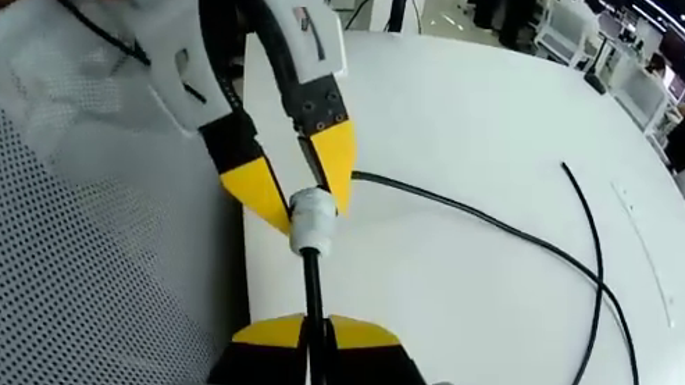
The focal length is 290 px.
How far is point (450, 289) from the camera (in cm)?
21.4
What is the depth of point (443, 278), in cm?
22.0
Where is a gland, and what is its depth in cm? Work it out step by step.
Position in the image: (311, 216)
Edges: (311, 247), (315, 187)
Span in the image = √((315 − 311)² + (247 − 187)²) = 60 px
Physical span ≈ 2.7 cm
Depth = focal length × physical span / span in the image = 290 × 2.7 / 60 = 13.1 cm
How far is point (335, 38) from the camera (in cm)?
10.7
